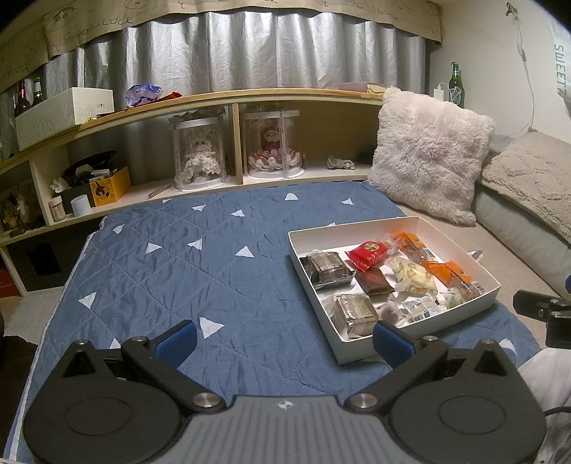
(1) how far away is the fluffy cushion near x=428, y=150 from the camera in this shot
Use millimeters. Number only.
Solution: 625
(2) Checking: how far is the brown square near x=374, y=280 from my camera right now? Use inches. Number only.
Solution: 17.1
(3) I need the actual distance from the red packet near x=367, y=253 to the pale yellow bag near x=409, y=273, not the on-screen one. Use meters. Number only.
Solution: 0.094
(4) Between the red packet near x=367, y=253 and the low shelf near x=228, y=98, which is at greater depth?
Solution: low shelf
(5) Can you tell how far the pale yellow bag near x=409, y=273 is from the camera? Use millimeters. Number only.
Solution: 414
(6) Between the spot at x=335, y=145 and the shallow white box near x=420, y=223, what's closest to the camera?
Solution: shallow white box near x=420, y=223
